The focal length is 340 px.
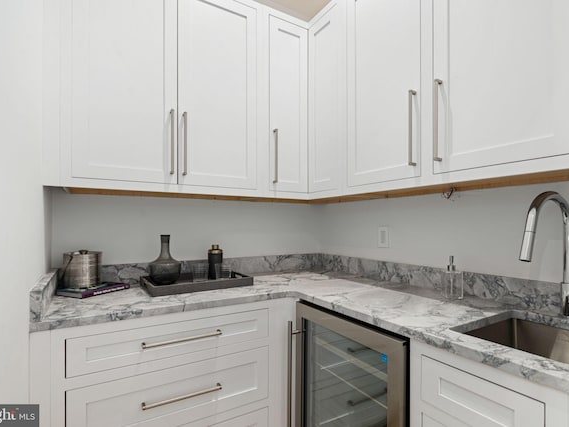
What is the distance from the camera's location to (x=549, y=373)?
2.34 ft

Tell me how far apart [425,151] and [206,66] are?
1.08 m

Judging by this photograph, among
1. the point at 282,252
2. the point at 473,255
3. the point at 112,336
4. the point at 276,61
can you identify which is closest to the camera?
the point at 112,336

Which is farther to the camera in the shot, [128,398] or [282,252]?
[282,252]

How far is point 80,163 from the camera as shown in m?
1.36

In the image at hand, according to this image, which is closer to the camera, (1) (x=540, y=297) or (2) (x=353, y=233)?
(1) (x=540, y=297)

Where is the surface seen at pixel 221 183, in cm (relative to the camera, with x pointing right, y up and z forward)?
(-31, 15, 165)

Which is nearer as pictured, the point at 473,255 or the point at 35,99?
the point at 35,99

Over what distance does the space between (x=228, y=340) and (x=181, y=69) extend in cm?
121

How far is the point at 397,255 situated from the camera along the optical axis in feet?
5.81

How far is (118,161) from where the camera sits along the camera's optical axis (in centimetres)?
143

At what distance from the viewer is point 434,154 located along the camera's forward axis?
3.92 ft

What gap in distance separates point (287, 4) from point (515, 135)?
1724mm

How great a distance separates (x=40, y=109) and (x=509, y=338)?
191 centimetres

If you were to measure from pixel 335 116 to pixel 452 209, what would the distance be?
71 centimetres

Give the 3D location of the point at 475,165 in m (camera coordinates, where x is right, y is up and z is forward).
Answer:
(0.62, 0.16, 1.08)

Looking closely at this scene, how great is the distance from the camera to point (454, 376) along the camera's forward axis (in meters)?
0.89

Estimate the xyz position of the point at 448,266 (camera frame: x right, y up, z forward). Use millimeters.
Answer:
(700, -226, 1419)

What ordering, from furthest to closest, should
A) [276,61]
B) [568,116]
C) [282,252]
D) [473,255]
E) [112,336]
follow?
1. [282,252]
2. [276,61]
3. [473,255]
4. [112,336]
5. [568,116]

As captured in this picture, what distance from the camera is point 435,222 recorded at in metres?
1.58

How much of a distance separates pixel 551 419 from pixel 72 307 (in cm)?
144

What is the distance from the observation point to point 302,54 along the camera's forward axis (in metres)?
1.88

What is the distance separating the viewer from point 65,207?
1623 millimetres
